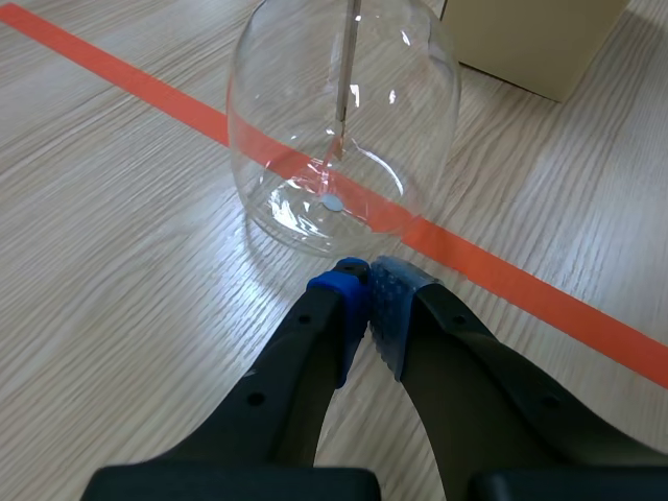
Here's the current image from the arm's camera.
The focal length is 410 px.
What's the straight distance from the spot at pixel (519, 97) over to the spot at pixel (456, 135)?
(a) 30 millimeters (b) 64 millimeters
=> b
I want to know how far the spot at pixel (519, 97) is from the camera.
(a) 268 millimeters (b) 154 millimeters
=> a
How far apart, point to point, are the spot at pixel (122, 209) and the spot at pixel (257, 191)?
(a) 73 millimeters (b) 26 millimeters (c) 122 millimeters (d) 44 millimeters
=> a
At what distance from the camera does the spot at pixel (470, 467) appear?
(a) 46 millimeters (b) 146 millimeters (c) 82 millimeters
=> c
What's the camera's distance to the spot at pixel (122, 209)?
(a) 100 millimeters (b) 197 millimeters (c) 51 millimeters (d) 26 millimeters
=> b
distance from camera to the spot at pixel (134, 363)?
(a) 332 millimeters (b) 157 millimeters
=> b
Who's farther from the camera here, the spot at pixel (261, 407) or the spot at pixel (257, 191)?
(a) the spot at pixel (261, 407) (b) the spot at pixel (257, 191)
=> b
